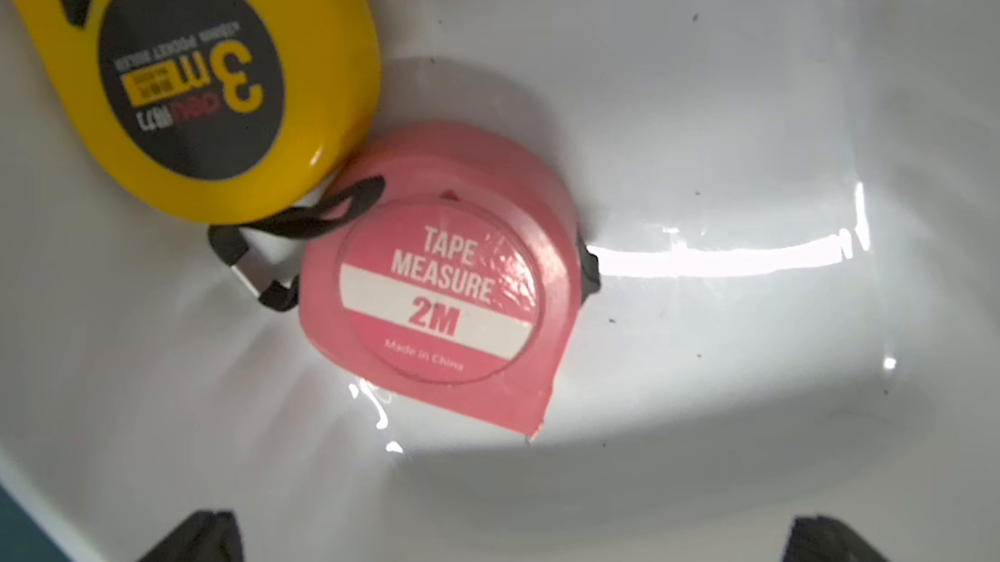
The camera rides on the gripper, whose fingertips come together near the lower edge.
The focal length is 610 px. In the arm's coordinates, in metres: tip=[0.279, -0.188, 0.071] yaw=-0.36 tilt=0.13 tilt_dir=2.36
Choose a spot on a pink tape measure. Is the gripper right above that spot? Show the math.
Pink tape measure: at (439, 286)
Going straight down, the gripper lands at: (537, 380)
Error right in the image ~ -0.020 m
Error up in the image ~ 0.021 m
Image right, in the arm's axes = (cos(yaw), sin(yaw)) = (cos(-0.36), sin(-0.36)) = (0.936, -0.352)
Image up, in the arm's axes = (-sin(yaw), cos(yaw)) = (0.352, 0.936)
Move = error right * image right + error up * image up = -0.020 * (0.936, -0.352) + 0.021 * (0.352, 0.936) = (-0.011, 0.027) m
New position = tip + move = (0.279, -0.188) + (-0.011, 0.027) = (0.268, -0.161) m
Length of the move = sqrt((-0.011)**2 + 0.027**2) = 0.029 m
Lined up (within 0.02 m)? 0.029 >= 0.02, so no
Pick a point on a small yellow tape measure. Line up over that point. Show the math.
Small yellow tape measure: at (197, 58)
Going straight down, the gripper lands at: (537, 380)
Error right in the image ~ -0.060 m
Error up in the image ~ 0.065 m
Image right, in the arm's axes = (cos(yaw), sin(yaw)) = (cos(-0.36), sin(-0.36)) = (0.936, -0.352)
Image up, in the arm's axes = (-sin(yaw), cos(yaw)) = (0.352, 0.936)
Move = error right * image right + error up * image up = -0.060 * (0.936, -0.352) + 0.065 * (0.352, 0.936) = (-0.033, 0.082) m
New position = tip + move = (0.279, -0.188) + (-0.033, 0.082) = (0.246, -0.106) m
Length of the move = sqrt((-0.033)**2 + 0.082**2) = 0.088 m
Lined up already (within 0.02 m)? 0.088 >= 0.02, so no
